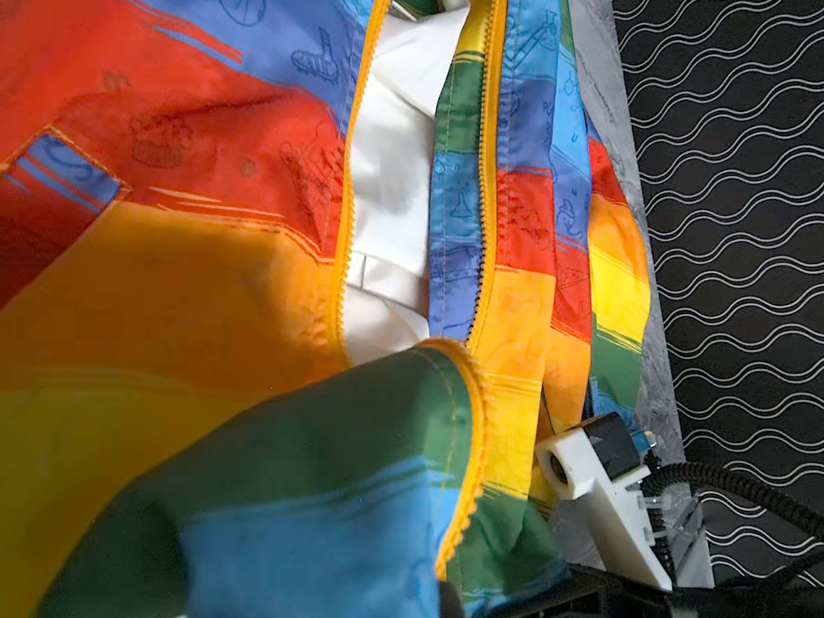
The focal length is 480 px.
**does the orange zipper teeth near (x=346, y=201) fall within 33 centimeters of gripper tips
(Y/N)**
Y

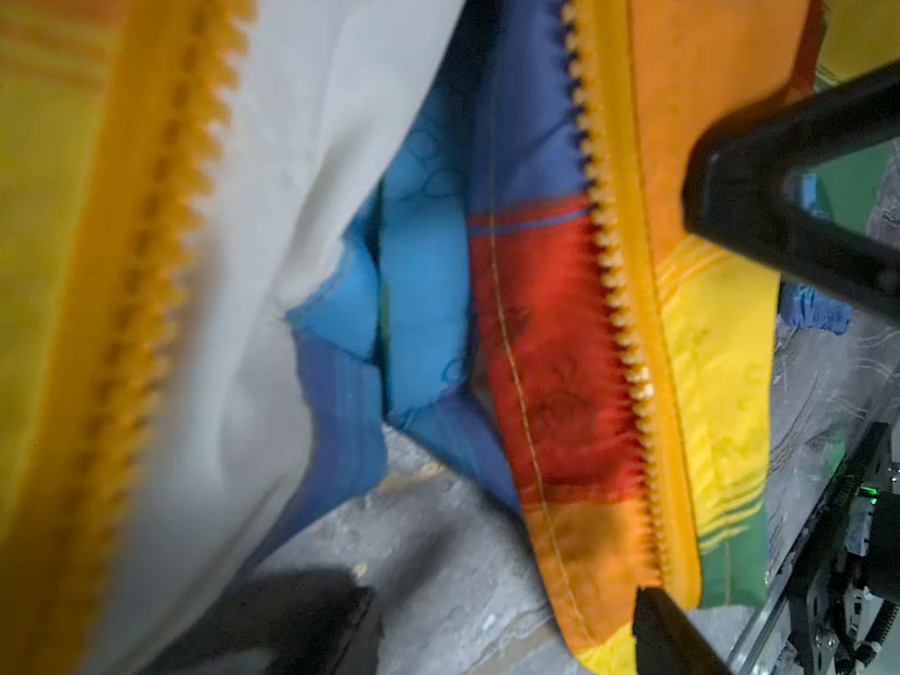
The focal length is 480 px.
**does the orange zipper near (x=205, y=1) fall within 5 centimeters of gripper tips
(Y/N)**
N

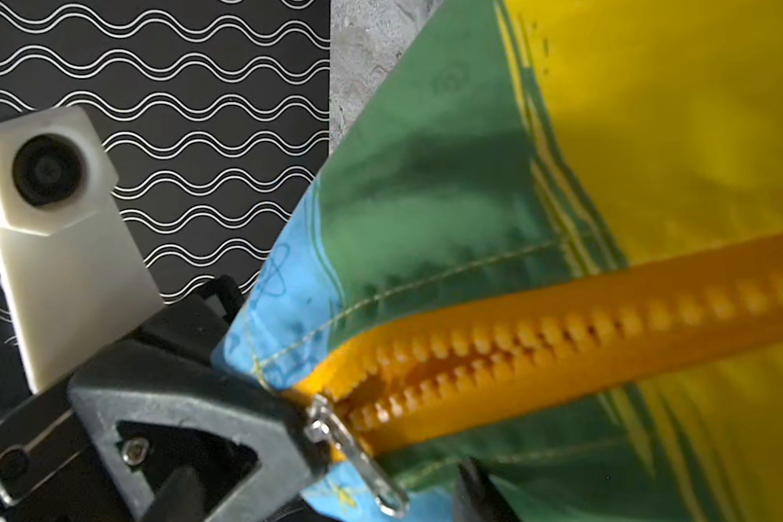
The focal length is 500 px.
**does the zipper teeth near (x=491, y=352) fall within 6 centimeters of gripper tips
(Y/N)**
Y

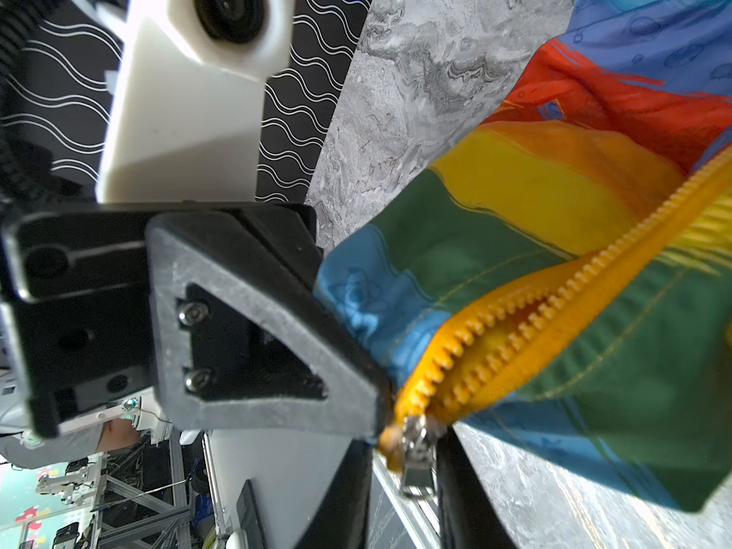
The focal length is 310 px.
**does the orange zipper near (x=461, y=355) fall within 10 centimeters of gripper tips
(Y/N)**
Y

